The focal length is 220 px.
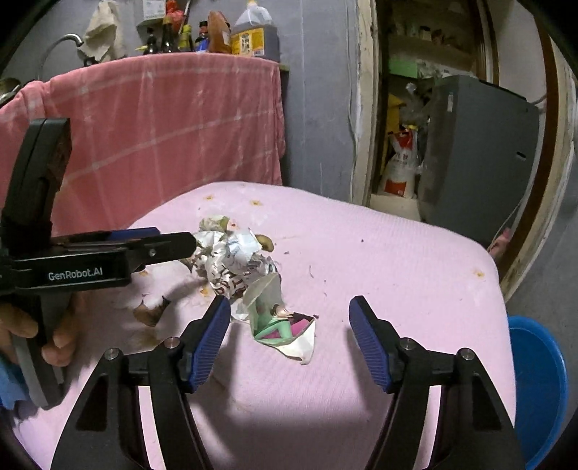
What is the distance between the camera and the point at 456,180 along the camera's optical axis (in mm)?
748

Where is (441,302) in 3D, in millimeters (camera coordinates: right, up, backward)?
(125, -49, -143)

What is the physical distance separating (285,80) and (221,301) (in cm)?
66.8

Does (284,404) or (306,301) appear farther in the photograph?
(306,301)

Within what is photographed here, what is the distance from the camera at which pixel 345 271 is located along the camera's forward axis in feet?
0.605

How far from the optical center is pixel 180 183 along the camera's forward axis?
1.143 ft

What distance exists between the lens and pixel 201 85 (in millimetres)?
294

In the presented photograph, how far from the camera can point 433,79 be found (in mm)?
966

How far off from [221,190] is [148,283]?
0.178 meters

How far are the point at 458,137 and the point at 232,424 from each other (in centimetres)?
106.6

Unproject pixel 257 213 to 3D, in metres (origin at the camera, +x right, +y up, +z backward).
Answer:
(-0.036, 0.033, -0.264)

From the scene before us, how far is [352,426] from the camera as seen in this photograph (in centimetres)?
8.2

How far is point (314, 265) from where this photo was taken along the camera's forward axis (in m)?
0.194

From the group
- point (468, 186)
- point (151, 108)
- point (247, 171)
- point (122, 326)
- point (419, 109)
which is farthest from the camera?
point (419, 109)

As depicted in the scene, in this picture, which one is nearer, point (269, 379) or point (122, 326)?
point (269, 379)

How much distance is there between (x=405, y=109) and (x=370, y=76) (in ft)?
3.349

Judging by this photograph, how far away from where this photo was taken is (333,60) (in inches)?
17.77
